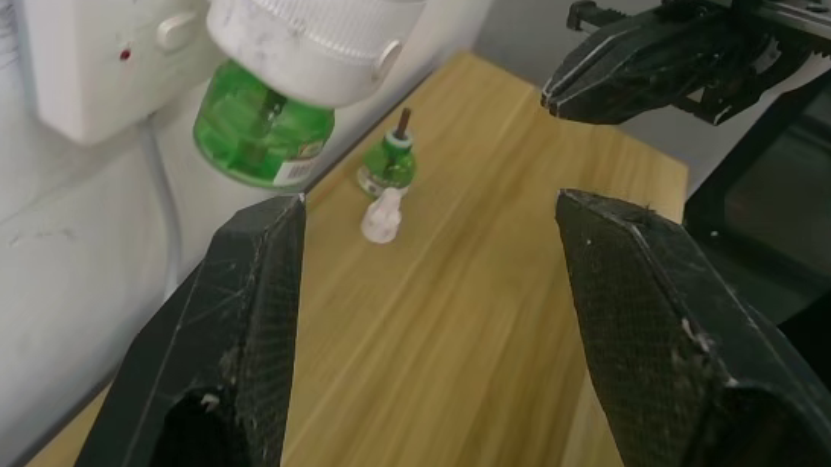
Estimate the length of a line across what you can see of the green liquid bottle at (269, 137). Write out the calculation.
Actual size ≈ 4.0 cm
Edges: (201, 104), (315, 160)
Size in pixels = √((315 − 201)² + (160 − 104)²) = 127 px
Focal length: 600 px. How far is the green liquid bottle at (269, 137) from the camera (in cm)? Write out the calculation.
Distance from the camera = focal length × actual size ÷ size in pixels = 600 × 4.0 ÷ 127 = 18.9 cm
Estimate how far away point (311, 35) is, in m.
0.158
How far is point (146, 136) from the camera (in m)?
0.255
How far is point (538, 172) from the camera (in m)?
0.544
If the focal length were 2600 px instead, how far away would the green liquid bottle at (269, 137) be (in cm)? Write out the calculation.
Distance from the camera = focal length × actual size ÷ size in pixels = 2600 × 4.0 ÷ 127 = 81.9 cm
